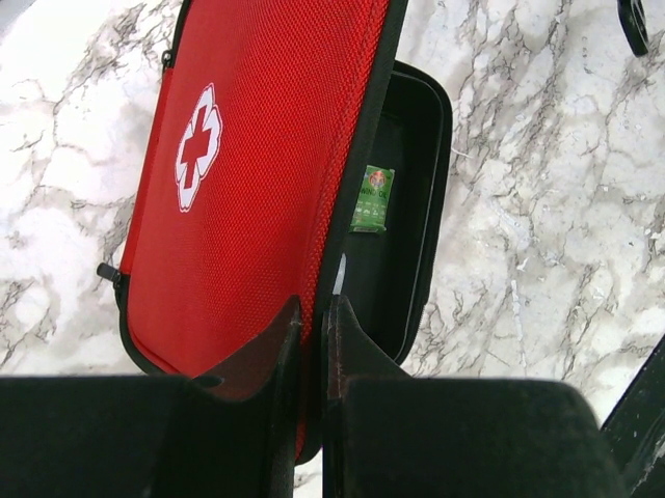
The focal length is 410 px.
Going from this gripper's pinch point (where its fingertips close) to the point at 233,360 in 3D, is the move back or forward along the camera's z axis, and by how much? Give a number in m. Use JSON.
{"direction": "back", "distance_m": 0.061}

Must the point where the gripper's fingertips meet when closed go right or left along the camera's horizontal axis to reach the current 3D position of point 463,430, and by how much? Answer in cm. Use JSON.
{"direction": "right", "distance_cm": 1.7}

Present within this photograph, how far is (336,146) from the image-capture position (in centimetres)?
14.4

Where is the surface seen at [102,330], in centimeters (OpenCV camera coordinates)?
(-21.3, 6.9, 36.8)

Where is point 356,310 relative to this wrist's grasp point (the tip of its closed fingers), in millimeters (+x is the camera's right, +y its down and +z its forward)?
(27, 35, 237)

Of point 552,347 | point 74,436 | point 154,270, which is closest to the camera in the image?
point 74,436

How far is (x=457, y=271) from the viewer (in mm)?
414

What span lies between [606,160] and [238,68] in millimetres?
423

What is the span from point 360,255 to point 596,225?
0.873 ft

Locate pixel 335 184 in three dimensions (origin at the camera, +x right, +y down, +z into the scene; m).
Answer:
(0.000, -0.024, 0.141)

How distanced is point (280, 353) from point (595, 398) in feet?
1.512

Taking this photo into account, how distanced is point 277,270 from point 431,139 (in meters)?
0.235

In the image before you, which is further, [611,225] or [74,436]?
[611,225]

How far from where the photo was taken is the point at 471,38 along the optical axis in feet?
1.404

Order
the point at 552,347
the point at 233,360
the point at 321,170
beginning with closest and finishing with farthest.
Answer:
1. the point at 233,360
2. the point at 321,170
3. the point at 552,347

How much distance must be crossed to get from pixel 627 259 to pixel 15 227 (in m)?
0.612

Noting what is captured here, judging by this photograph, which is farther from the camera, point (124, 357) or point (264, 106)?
point (124, 357)

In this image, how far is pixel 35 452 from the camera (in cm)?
3.0

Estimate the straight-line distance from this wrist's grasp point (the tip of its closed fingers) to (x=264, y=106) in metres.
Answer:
0.089

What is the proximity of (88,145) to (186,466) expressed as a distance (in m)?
0.424

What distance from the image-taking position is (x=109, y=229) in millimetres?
373

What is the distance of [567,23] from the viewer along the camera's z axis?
0.443m

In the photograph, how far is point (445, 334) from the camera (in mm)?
409

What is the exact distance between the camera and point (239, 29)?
20.2 cm

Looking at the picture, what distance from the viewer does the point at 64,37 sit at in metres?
0.377

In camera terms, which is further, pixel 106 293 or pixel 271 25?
pixel 106 293

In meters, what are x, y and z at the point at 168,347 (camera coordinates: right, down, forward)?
(-0.092, 0.051, 0.224)
